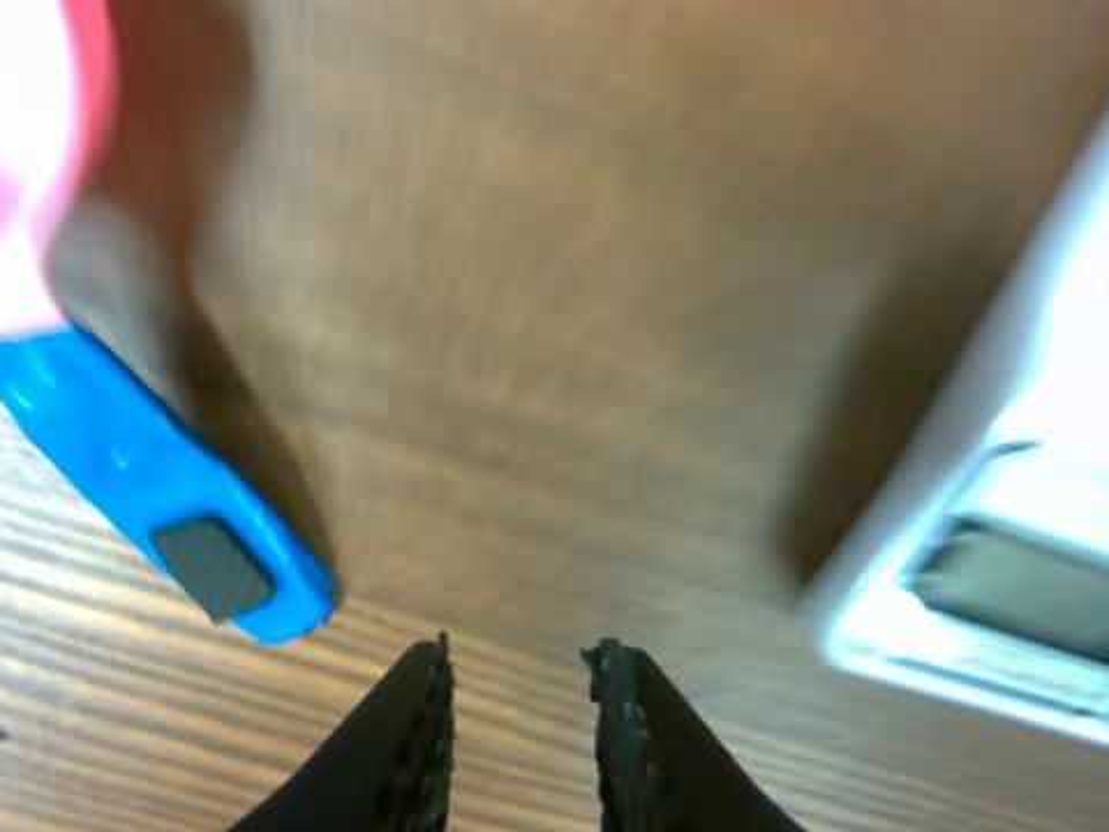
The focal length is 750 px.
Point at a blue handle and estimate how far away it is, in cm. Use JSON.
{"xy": [158, 484], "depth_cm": 13.3}
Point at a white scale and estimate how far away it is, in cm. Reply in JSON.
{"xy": [1047, 588], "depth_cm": 15.3}
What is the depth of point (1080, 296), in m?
0.127
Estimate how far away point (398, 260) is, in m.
0.139
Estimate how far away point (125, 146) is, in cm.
12.9
